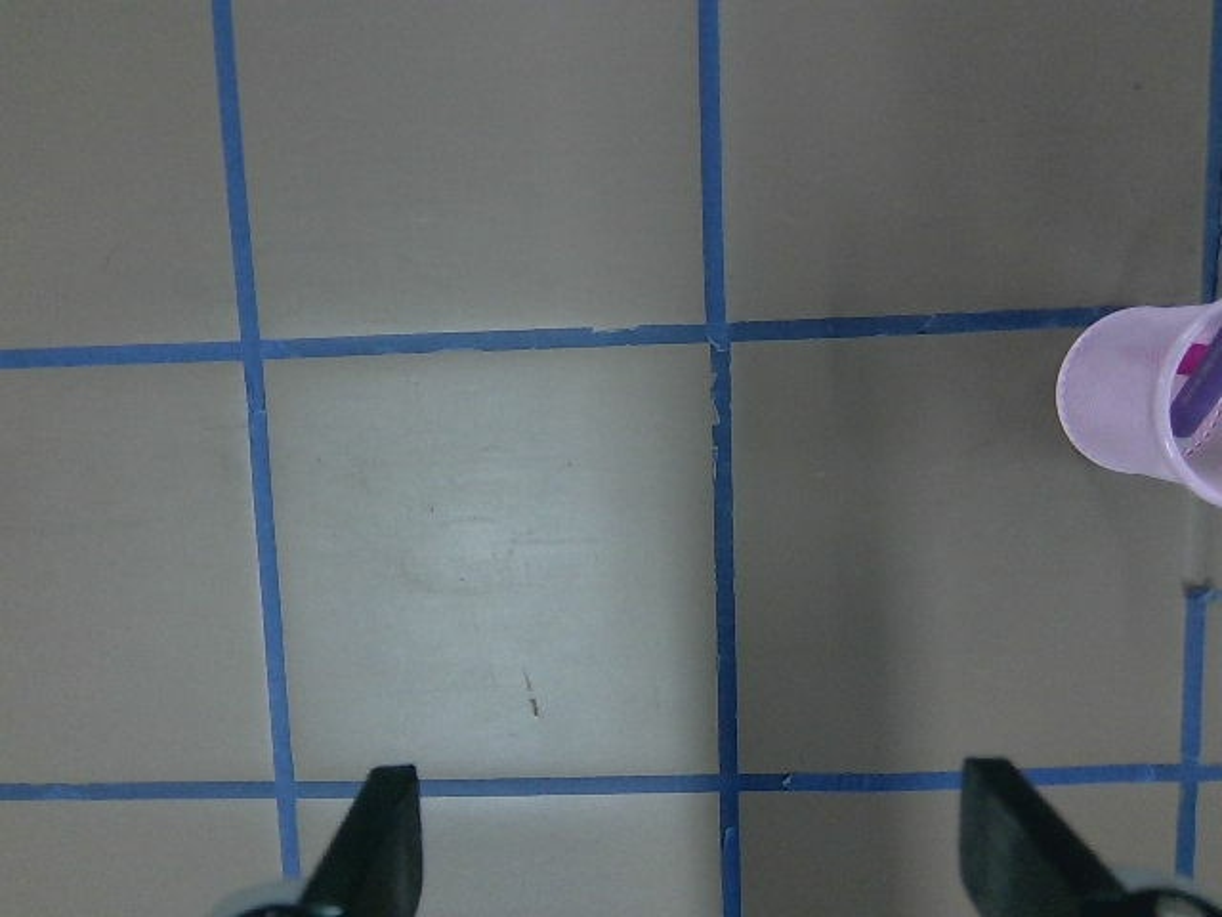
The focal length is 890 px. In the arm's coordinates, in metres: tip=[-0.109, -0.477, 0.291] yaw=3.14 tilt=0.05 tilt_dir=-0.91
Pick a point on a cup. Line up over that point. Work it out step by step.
Cup: at (1146, 409)
Going straight down, the gripper lands at: (663, 530)
Offset right in the image: about 0.196 m
Offset up in the image: about 0.059 m
Image right, in the arm's axes = (cos(yaw), sin(yaw)) = (cos(3.14), sin(3.14)) = (-1.000, 0.002)
Image up, in the arm's axes = (-sin(yaw), cos(yaw)) = (-0.002, -1.000)
Move = offset right * image right + offset up * image up = 0.196 * (-1.000, 0.002) + 0.059 * (-0.002, -1.000) = (-0.196, -0.059) m
Goal = tip + move = (-0.109, -0.477) + (-0.196, -0.059) = (-0.305, -0.536) m
Length of the move = sqrt((-0.196)^2 + (-0.059)^2) = 0.205 m
Lined up before moving (within 0.02 m)? 0.205 >= 0.02, so no
